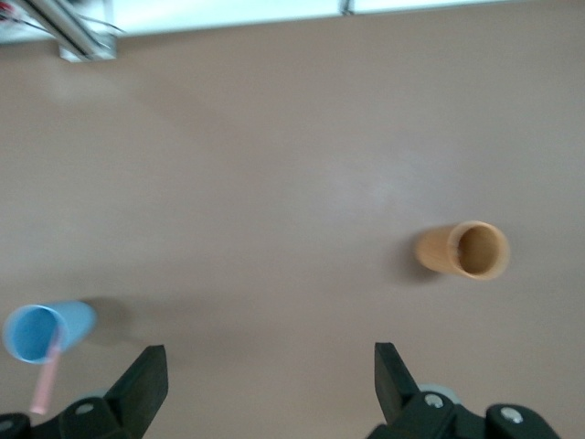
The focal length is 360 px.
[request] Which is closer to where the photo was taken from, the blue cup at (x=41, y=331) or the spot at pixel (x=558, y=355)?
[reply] the blue cup at (x=41, y=331)
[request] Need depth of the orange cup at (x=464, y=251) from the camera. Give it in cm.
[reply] about 58.1 centimeters
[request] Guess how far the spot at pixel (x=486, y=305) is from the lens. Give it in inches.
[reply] about 24.5 inches
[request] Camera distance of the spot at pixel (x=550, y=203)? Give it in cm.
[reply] about 63.2 centimeters
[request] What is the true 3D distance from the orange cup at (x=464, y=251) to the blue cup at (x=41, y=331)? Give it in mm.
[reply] about 679 millimeters
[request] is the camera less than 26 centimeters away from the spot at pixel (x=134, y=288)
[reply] no
